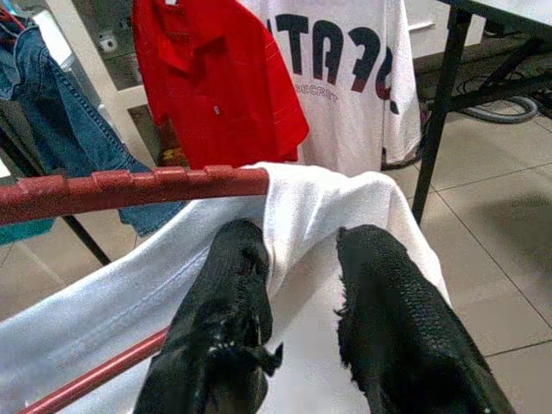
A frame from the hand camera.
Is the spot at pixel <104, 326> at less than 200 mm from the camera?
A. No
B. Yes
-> B
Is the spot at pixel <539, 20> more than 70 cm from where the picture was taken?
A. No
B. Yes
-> A
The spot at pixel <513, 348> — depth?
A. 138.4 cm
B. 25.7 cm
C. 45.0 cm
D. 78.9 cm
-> D
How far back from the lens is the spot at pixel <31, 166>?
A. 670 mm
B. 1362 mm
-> A
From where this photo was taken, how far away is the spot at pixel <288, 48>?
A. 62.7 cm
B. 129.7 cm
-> A
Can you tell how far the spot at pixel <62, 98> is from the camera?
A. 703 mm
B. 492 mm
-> B
